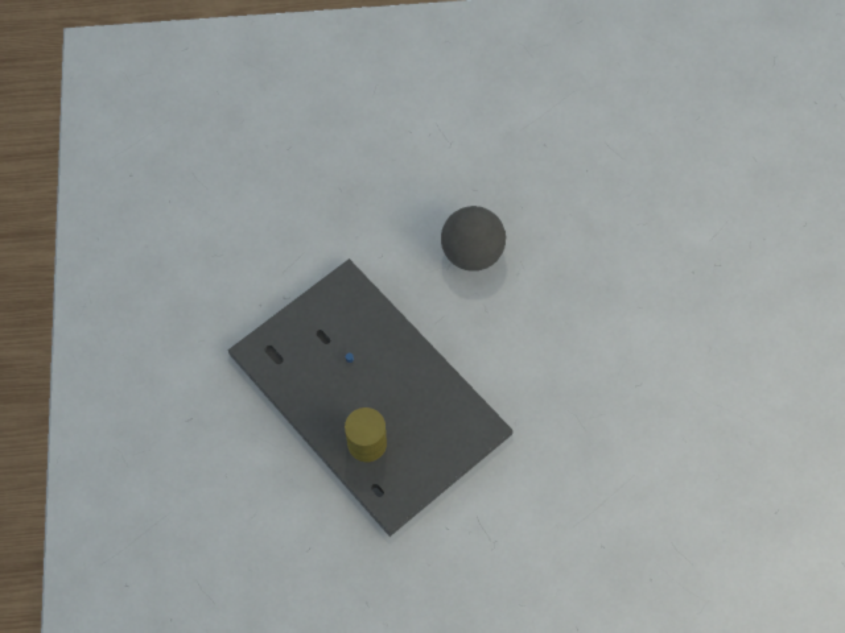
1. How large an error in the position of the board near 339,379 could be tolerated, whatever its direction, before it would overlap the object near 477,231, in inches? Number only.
2.4
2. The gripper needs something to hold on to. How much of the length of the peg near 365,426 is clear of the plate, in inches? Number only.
1.6
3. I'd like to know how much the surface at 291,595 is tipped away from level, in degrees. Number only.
0
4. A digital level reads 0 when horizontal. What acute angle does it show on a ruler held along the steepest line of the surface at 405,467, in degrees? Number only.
0
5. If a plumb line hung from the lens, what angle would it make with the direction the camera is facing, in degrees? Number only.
25
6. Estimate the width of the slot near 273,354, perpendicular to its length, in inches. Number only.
0.3
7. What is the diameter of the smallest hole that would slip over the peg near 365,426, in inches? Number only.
1.3
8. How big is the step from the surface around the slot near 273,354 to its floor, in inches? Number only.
0.2
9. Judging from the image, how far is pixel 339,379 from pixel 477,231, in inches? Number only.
6.7
